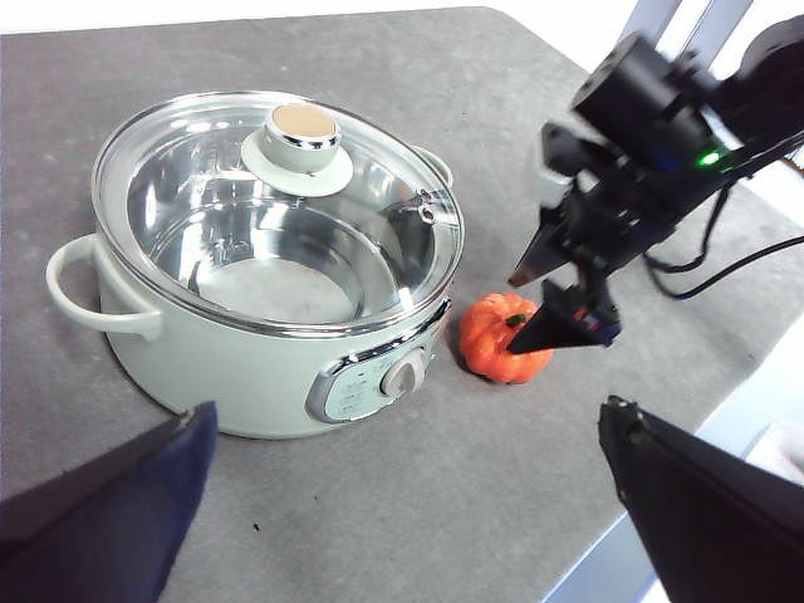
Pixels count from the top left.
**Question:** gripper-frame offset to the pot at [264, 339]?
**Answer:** left: 82 mm; down: 60 mm; forward: 177 mm

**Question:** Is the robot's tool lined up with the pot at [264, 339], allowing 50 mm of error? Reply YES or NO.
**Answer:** NO

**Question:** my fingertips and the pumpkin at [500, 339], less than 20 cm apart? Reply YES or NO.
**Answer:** NO

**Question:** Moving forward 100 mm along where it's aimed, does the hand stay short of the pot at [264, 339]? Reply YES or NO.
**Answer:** YES

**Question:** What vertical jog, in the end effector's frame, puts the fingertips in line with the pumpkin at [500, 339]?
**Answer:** down: 125 mm

